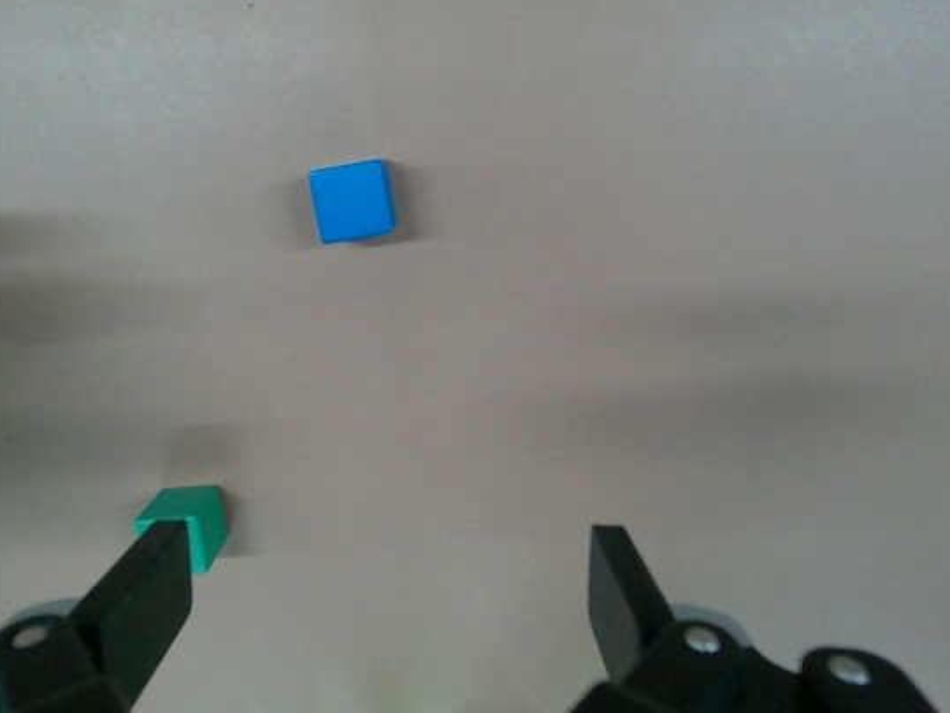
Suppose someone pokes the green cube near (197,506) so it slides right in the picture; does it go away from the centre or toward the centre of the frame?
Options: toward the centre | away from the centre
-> toward the centre
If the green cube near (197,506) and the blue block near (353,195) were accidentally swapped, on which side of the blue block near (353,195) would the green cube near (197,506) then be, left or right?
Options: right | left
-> right
